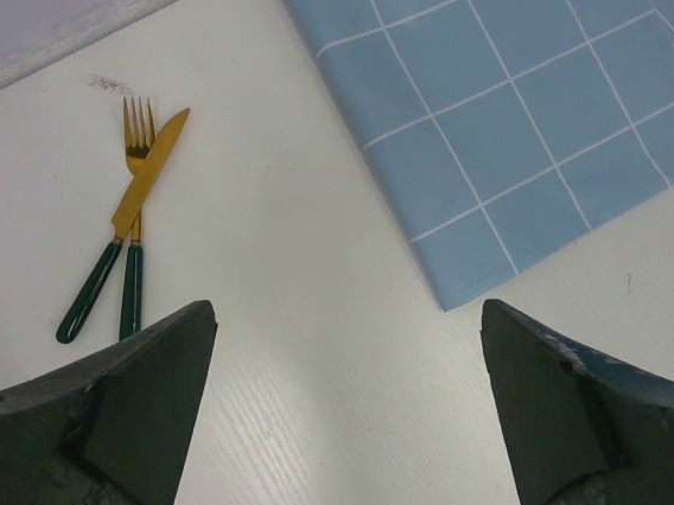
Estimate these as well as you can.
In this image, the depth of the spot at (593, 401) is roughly 8cm.
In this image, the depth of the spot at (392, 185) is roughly 37cm.
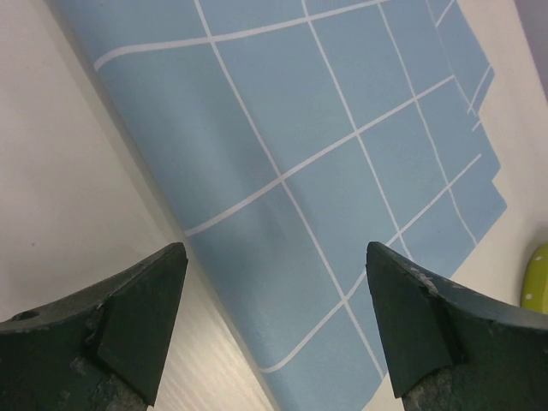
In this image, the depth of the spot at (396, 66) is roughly 27cm.
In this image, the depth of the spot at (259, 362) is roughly 17cm.
